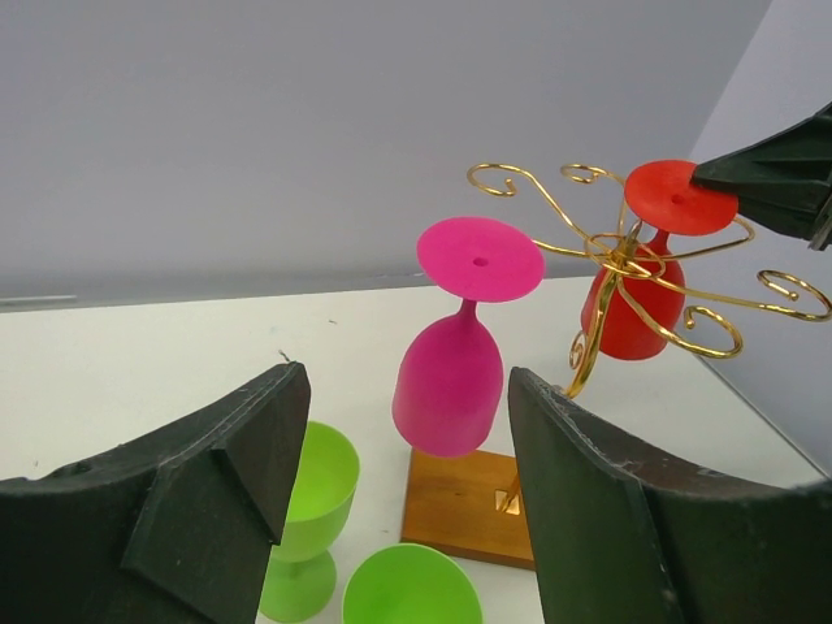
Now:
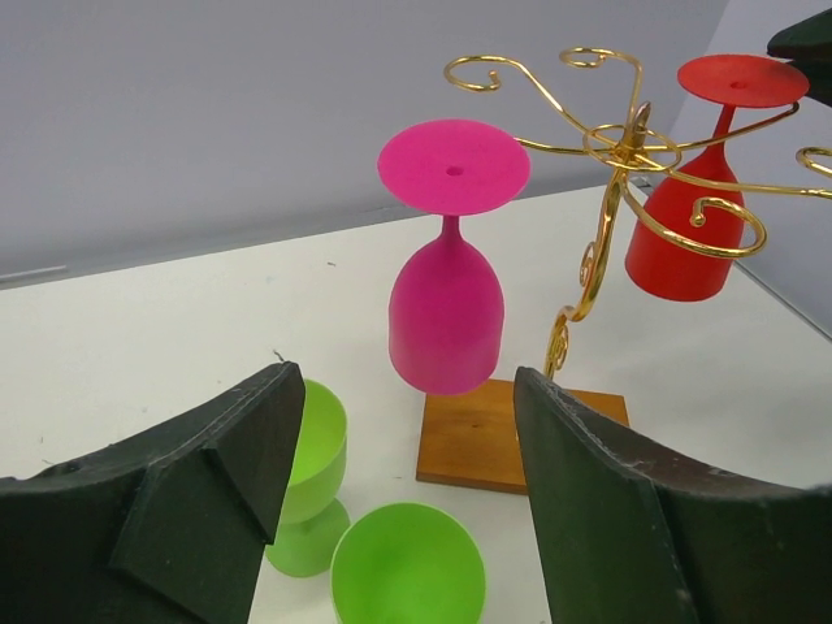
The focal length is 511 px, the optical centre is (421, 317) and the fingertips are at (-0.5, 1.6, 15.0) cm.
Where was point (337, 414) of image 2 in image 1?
[346, 457]
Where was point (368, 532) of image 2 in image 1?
[375, 572]
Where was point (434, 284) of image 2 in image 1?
[446, 354]
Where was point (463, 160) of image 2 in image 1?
[488, 254]
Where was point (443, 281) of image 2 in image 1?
[455, 353]
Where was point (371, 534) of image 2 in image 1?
[377, 573]
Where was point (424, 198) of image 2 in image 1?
[453, 282]
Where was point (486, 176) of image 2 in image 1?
[508, 270]
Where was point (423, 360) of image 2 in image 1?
[425, 421]
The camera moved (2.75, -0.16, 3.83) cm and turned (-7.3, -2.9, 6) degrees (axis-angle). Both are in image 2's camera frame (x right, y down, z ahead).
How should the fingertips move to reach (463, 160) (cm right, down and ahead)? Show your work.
In image 1: (488, 254)
Lens distortion: small
Without the rotation = (488, 254) rotated by (7.3, 2.9, -6) degrees = (506, 177)
Parallax in x = 506 − 463 = 43 px
Pixels from centre = 506 − 421 = 85 px
Depth = (focal length × move right − pixels from centre × move ahead) / parallax = (511 × 2.75 − 85 × 3.83) / 43 = (1405.25 − 325.55) / 43 = 1079.7 / 43 = 25.1 cm
Right of the camera = (x − centre x) × depth / focal length = (463 − 421) × 25.1 / 511 = 2.1 cm
Down from the camera = (y − centre y) × depth / focal length = (160 − 317) × 25.1 / 511 = -7.7 cm
From the fingertips = (right, down, depth) − fingertips = (2.1, -7.7, 25.1) − (-0.5, 1.6, 15.0) = (2.6, -9.3, 10.1) cm
Would the fingertips close on that exact spot? no
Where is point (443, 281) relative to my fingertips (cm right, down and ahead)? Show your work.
In image 1: (455, 353)
Lens distortion: small
Without the rotation = (455, 353) rotated by (7.3, 2.9, -6) degrees = (481, 283)
Parallax in x = 481 − 443 = 38 px
Pixels from centre = 481 − 421 = 60 px
Depth = (focal length × move right − pixels from centre × move ahead) / parallax = (511 × 2.75 − 60 × 3.83) / 38 = (1405.25 − 229.8) / 38 = 1175.45 / 38 = 30.9 cm
Right of the camera = (x − centre x) × depth / focal length = (443 − 421) × 30.9 / 511 = 1.3 cm
Down from the camera = (y − centre y) × depth / focal length = (281 − 317) × 30.9 / 511 = -2.2 cm
From the fingertips = (right, down, depth) − fingertips = (1.3, -2.2, 30.9) − (-0.5, 1.6, 15.0) = (1.8, -3.8, 15.9) cm
Would the fingertips close on that exact spot? no
